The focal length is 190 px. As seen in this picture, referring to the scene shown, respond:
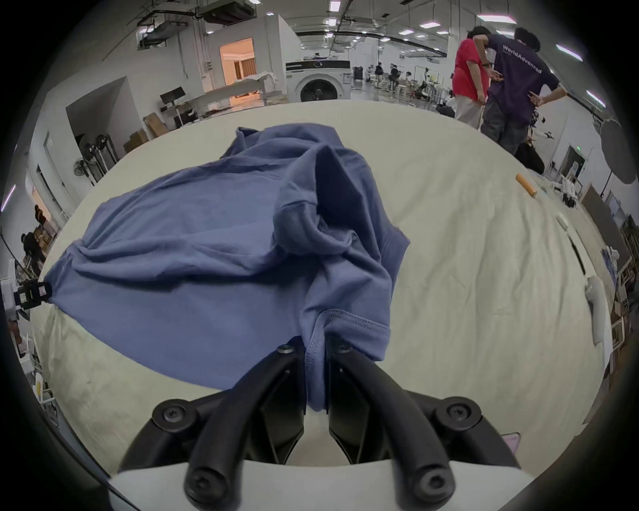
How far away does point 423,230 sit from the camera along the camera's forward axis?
172mm

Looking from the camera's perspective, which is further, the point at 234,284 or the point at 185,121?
the point at 185,121

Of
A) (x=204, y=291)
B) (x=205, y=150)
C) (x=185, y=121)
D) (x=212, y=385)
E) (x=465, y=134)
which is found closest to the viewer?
(x=212, y=385)

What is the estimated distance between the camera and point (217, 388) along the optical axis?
13.6 cm

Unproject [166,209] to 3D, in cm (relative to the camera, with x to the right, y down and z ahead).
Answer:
(-28.5, -8.7, 27.0)

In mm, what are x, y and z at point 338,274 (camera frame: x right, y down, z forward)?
(17, 17, 165)

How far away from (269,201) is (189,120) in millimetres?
6312

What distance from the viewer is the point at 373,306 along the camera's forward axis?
160 mm

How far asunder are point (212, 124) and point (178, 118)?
5.678 m

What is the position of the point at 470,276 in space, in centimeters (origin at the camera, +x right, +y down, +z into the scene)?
(14.1, 2.0, 13.9)

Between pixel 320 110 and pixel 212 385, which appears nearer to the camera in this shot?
pixel 212 385

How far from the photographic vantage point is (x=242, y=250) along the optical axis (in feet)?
0.692

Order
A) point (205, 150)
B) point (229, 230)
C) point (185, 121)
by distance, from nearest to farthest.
point (229, 230) → point (205, 150) → point (185, 121)

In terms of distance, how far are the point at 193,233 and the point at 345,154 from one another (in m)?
0.275

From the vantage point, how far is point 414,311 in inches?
5.05

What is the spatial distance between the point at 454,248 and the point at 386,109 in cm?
63.3

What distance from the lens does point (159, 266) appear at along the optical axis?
7.72 inches

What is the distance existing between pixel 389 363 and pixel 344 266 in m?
0.091

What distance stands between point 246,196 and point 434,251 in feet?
0.876

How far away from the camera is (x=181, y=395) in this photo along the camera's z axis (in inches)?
3.81

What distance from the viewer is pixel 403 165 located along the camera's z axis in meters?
0.247

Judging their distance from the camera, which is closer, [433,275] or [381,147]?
[433,275]

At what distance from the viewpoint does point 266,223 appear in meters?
0.238
